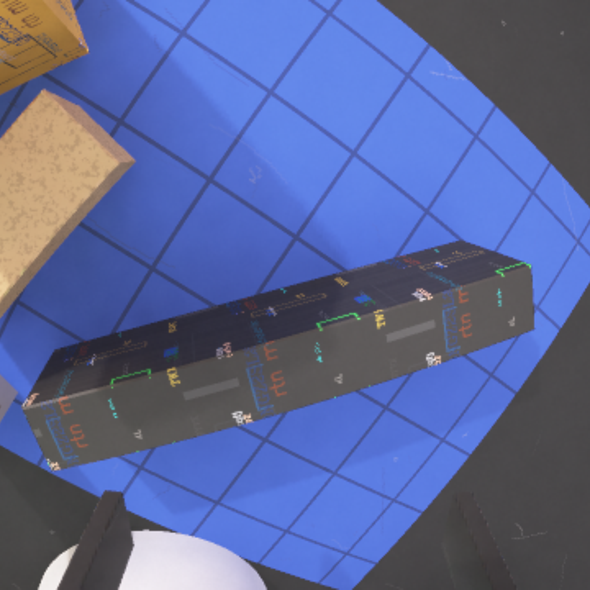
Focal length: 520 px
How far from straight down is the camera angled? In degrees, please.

20

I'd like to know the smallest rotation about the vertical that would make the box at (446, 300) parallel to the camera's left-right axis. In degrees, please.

12

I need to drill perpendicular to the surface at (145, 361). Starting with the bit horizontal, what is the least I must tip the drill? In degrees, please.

0

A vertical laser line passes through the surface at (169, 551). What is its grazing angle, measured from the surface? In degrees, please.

5

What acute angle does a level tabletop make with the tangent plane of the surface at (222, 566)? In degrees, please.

85

